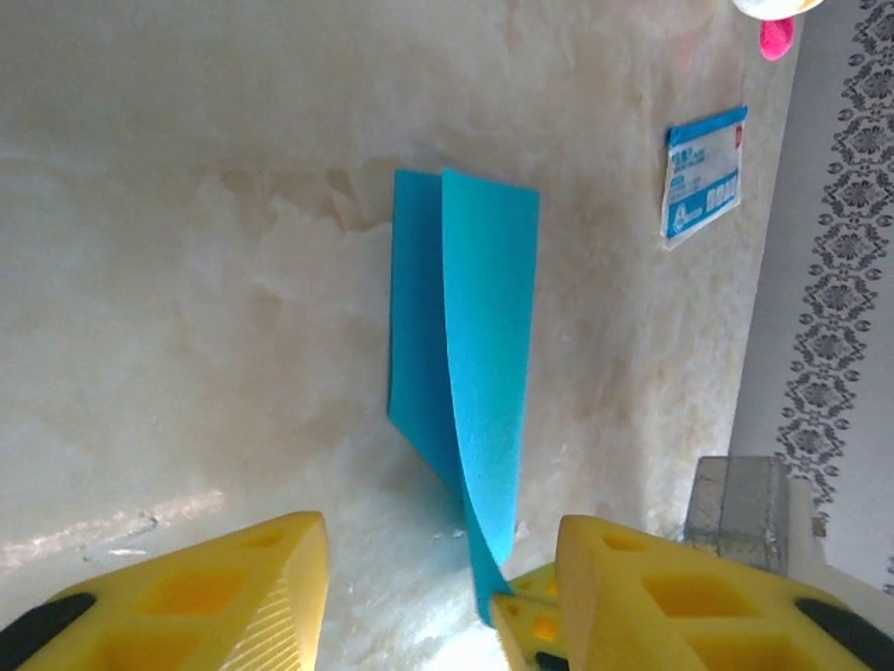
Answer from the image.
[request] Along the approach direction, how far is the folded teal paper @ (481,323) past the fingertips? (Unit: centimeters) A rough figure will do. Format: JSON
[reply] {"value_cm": 16}
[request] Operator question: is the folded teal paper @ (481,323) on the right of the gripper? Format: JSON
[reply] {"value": true}
